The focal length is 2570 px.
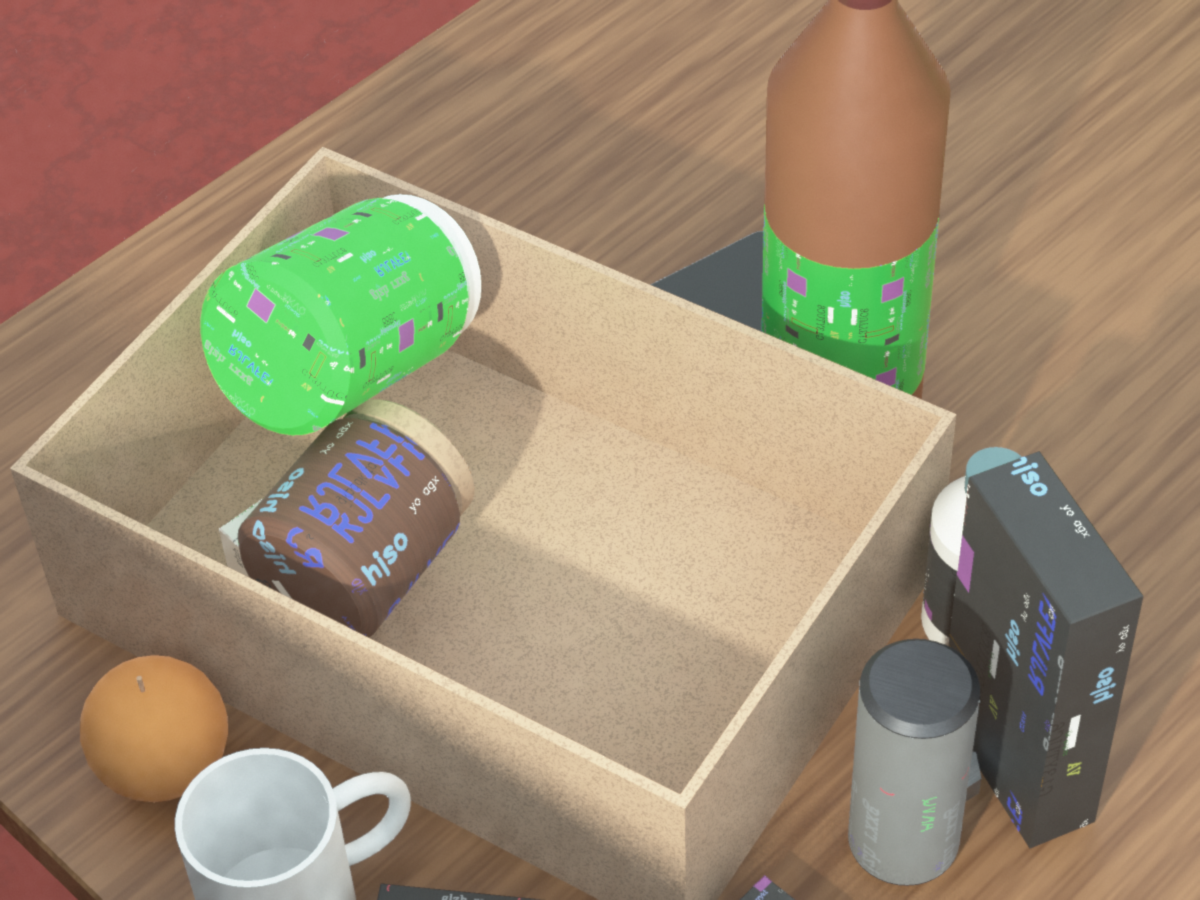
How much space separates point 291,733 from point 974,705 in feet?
1.165

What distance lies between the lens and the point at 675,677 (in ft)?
4.257

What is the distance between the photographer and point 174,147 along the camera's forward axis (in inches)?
102.52

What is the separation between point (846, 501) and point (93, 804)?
0.412 meters

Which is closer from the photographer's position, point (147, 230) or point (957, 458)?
point (957, 458)

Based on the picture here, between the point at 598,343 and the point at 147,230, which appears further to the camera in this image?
the point at 147,230

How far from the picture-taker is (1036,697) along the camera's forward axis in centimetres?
115.5

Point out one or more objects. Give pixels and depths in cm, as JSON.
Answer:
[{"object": "jar", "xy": [359, 515], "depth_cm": 123.5}, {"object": "mug", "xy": [278, 828], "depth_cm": 122.7}]

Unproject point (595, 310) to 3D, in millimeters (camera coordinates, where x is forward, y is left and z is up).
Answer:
(1344, 2, 73)

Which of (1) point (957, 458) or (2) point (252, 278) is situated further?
(1) point (957, 458)

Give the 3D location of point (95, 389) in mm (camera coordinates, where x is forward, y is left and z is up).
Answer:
(1279, 251, 30)

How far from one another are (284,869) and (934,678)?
0.330 metres

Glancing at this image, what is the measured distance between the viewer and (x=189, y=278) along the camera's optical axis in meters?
1.493

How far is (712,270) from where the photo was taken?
4.829 ft

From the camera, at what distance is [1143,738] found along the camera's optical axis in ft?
4.162

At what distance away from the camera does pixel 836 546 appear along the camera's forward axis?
1348 mm

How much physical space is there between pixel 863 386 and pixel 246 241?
334 millimetres

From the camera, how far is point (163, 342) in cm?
131.4
